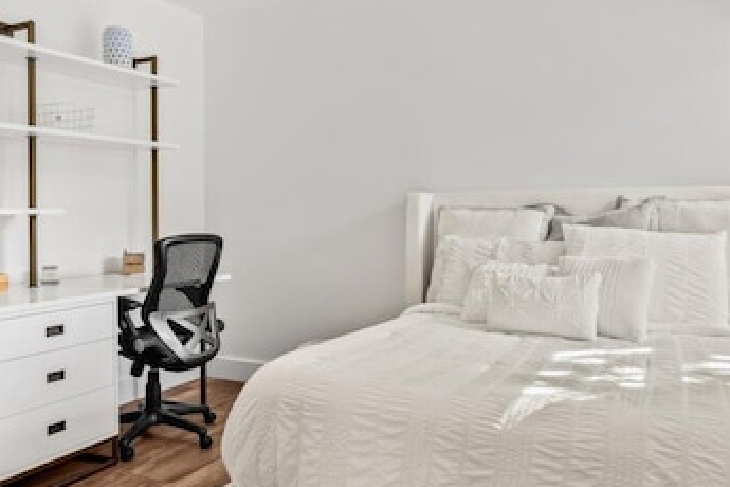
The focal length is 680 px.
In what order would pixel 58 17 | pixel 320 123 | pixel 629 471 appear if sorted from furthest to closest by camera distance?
pixel 320 123
pixel 58 17
pixel 629 471

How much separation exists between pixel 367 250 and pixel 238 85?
1.46 metres

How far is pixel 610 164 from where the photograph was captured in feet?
11.4

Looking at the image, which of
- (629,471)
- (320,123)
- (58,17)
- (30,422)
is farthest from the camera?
(320,123)

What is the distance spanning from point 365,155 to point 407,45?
2.24 feet

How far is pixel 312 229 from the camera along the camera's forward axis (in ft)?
14.0

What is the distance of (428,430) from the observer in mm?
1642

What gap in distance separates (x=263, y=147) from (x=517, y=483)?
328 cm

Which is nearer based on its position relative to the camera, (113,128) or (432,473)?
(432,473)

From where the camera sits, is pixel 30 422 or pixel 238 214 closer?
pixel 30 422

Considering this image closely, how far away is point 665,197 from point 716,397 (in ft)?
5.74

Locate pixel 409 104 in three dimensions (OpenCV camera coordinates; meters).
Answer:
(0.25, -0.81, 3.97)

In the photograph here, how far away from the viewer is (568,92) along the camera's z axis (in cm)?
356

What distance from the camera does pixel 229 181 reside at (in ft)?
14.9

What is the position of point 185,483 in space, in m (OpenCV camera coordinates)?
(-0.77, 1.02, 2.84)

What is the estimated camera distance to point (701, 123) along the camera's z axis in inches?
129

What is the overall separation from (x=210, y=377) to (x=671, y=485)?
363 centimetres

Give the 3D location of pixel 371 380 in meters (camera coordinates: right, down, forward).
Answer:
(0.01, 0.37, 1.82)

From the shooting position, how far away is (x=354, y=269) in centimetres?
414

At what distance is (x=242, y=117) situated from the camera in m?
4.50

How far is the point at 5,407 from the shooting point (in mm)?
2515

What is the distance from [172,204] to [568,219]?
2471 mm

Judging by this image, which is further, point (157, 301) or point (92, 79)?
point (92, 79)
